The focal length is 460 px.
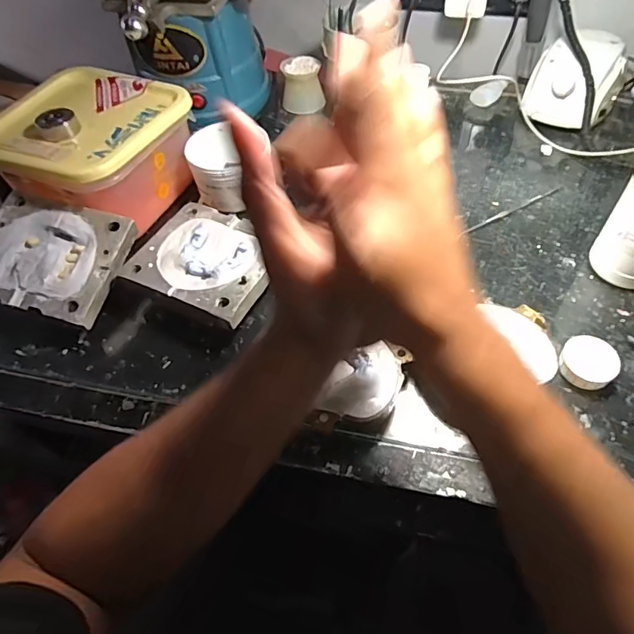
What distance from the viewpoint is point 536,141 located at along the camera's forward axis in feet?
1.956

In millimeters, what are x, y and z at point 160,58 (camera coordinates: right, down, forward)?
(-184, -308, 570)

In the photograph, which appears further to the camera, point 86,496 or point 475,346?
point 86,496

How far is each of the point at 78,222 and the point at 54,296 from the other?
0.075 metres

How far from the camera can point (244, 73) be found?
2.026 ft

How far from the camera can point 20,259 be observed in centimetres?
45.2

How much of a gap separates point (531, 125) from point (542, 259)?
23.3cm

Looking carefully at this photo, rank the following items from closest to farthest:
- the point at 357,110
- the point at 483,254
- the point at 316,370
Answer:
the point at 357,110
the point at 316,370
the point at 483,254

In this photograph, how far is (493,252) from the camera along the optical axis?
18.99 inches

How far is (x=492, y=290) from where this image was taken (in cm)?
45.3

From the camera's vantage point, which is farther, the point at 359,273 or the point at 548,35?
the point at 548,35

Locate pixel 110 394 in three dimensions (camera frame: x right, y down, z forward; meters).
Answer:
(-0.177, 0.067, 0.419)

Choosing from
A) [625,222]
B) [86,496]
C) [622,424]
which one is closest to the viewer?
[86,496]

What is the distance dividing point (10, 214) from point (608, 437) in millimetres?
579

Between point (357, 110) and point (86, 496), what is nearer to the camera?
point (357, 110)

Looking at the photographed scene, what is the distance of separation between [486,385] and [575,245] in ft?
1.149

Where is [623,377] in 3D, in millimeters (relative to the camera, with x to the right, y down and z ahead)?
(269, 53, 386)

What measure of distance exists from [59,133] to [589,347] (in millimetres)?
546

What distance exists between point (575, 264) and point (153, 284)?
419mm

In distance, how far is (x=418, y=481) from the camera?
1.151 ft

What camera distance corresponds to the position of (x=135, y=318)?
505mm

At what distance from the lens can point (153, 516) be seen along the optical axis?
288 millimetres

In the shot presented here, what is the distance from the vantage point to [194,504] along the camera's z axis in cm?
29.5
